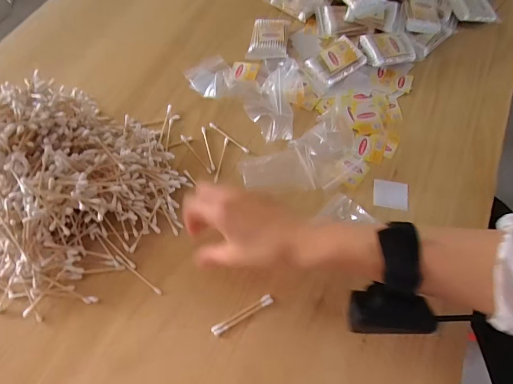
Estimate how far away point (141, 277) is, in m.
0.39
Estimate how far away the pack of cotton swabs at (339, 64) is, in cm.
50.2
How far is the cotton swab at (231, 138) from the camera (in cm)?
46.8
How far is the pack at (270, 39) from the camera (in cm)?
53.1
